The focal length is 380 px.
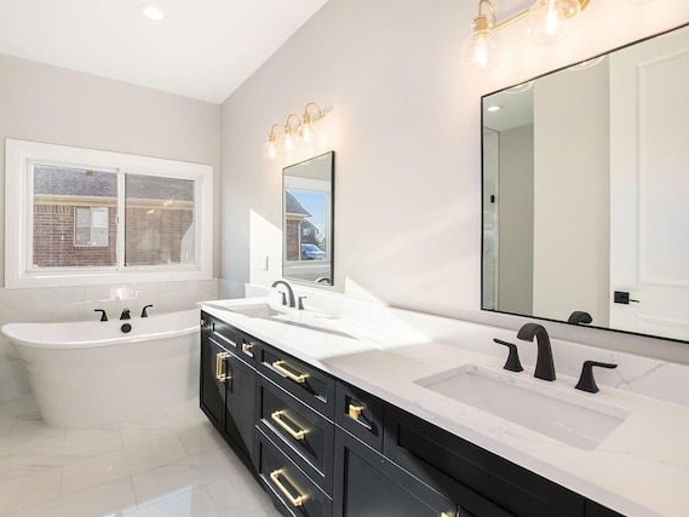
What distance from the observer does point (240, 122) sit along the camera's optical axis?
357 cm

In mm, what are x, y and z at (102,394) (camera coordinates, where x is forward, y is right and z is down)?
(2632, -1722, 963)

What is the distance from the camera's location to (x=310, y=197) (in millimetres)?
2541

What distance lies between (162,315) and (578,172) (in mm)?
3507

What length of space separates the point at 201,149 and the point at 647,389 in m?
3.98

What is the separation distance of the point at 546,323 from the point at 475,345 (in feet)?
0.91

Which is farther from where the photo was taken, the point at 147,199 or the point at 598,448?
the point at 147,199

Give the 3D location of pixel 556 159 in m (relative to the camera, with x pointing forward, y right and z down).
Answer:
(1.28, 0.70, -0.33)

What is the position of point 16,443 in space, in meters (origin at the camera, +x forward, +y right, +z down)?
(2.37, -2.11, 1.19)

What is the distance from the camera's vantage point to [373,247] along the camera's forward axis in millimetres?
2049

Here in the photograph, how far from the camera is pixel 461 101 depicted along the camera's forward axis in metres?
1.59

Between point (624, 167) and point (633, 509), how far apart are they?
0.90 meters

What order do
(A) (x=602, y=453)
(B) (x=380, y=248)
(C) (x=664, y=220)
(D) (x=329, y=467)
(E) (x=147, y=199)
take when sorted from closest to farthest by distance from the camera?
1. (A) (x=602, y=453)
2. (C) (x=664, y=220)
3. (D) (x=329, y=467)
4. (B) (x=380, y=248)
5. (E) (x=147, y=199)

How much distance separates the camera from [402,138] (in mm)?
1862

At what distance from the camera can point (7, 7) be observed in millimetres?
2380

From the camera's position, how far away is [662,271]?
1066mm

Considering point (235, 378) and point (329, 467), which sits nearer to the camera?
point (329, 467)

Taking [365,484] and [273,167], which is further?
[273,167]

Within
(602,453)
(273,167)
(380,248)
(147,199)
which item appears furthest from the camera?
(147,199)

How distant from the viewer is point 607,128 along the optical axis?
1160 mm

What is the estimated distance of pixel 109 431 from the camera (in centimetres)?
256

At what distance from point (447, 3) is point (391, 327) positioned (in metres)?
1.45

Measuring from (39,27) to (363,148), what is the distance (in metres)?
2.52
